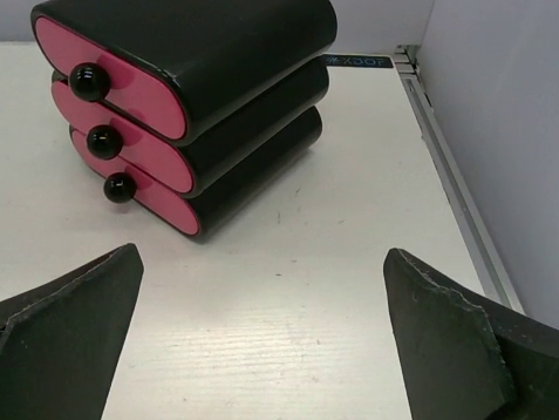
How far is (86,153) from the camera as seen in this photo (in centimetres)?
47.7

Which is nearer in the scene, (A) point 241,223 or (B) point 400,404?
(B) point 400,404

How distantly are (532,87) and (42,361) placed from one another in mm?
489

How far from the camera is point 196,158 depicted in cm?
36.3

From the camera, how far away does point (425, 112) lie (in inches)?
24.97

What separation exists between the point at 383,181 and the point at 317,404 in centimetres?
26.0

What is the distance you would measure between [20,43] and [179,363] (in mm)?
545

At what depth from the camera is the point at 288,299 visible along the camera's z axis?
1.349 feet

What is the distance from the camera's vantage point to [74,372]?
0.103 metres

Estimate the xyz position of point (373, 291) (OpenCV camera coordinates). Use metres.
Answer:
(0.086, 0.075, 0.422)

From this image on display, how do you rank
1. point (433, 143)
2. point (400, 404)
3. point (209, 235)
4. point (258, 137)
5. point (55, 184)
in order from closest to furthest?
point (400, 404), point (258, 137), point (209, 235), point (55, 184), point (433, 143)

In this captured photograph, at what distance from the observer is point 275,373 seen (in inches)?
14.43

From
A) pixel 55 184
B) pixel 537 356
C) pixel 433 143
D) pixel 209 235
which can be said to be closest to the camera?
pixel 537 356

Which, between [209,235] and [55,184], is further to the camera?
[55,184]

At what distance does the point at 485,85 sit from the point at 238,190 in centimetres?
32.3

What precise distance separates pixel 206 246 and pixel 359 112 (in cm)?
28.4

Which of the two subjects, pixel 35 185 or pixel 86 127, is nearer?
pixel 86 127

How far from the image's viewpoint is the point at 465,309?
0.092 metres

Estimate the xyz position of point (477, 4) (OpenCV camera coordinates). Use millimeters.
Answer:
(242, -251, 553)

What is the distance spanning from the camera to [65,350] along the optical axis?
98mm

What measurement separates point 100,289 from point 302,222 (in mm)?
360

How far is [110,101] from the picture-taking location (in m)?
0.373

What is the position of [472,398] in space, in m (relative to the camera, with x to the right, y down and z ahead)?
(0.035, 0.034, 0.084)
